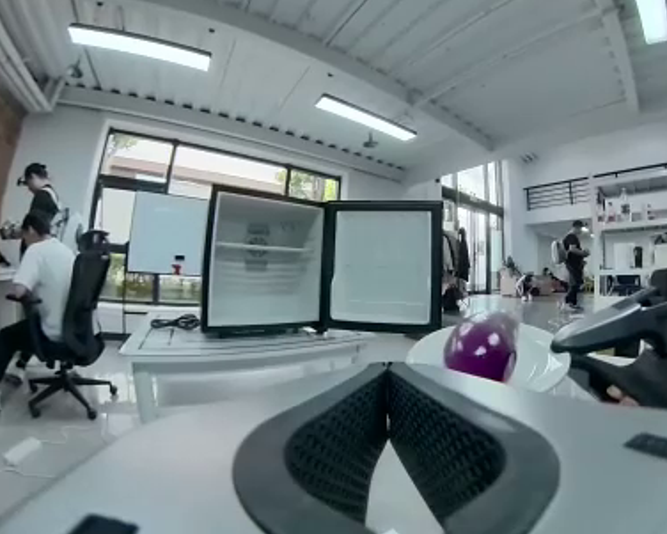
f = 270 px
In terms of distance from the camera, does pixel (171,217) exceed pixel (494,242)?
No.
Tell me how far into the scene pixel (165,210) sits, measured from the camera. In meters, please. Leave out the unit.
2.96
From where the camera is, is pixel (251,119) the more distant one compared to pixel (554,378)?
Yes.
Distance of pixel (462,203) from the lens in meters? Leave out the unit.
4.53
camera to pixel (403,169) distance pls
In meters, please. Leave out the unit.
4.59
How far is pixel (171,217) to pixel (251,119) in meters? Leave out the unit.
1.68
